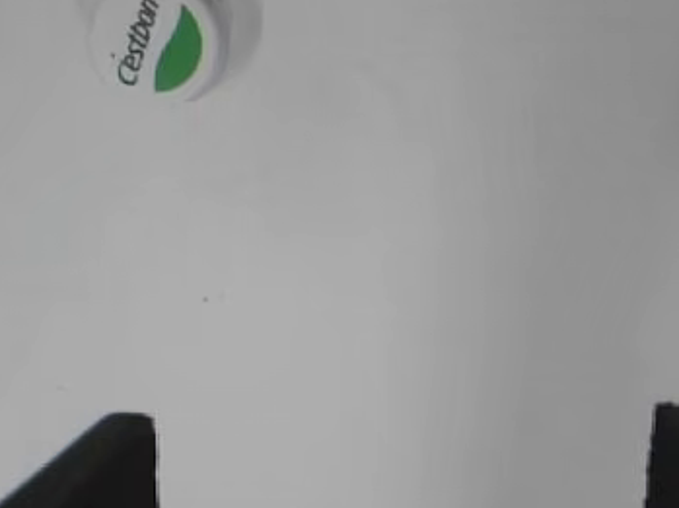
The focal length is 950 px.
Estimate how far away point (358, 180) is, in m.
0.24
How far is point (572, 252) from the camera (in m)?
0.25
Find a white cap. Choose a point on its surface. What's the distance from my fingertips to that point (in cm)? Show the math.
Where the fingertips would meet: pixel (409, 480), depth ≈ 12.1 cm
White cap: pixel (156, 37), depth ≈ 22.4 cm
Forward = object depth − fingertip depth = 22.4 − 12.1 = 10.3 cm
Right of the fingertips ≈ -6.0 cm
Down from the fingertips ≈ -8.2 cm
Straight-line distance = √(forward² + right² + down²) = √(10.3² + (-6.0)² + (-8.2)²) = 14.5 cm
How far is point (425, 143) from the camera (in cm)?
24.2
